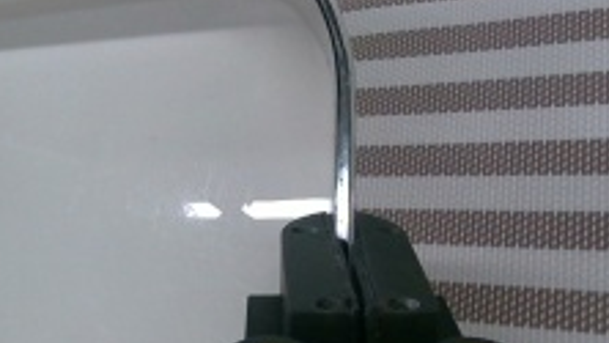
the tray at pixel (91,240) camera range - 5.4 inches
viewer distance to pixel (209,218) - 4.8 inches
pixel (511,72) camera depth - 7.7 inches
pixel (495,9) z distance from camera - 8.2 inches
